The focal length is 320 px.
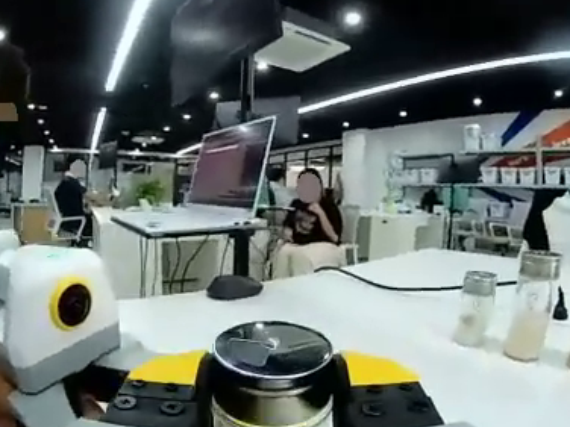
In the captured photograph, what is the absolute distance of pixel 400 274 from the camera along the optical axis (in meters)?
0.710

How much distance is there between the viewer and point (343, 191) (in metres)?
5.792

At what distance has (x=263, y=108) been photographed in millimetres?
2017

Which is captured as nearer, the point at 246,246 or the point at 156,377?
the point at 156,377

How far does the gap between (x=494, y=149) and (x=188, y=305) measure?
5.293 m

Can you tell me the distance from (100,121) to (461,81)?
6.373 meters

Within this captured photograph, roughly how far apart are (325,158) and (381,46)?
2717mm

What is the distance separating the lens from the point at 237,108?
197.4 centimetres

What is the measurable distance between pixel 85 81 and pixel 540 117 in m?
7.262

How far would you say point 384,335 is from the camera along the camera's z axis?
0.379m

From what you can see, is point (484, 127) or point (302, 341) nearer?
point (302, 341)

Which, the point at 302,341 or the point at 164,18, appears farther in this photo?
the point at 164,18

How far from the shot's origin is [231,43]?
66.6cm

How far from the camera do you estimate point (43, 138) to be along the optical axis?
17.083 feet

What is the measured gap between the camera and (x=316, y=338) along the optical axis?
4.68 inches

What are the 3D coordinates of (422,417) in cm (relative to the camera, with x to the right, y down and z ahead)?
(3.4, 5.0, 6.1)

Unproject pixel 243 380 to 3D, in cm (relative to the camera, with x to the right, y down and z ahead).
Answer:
(-1.3, 5.4, 9.3)
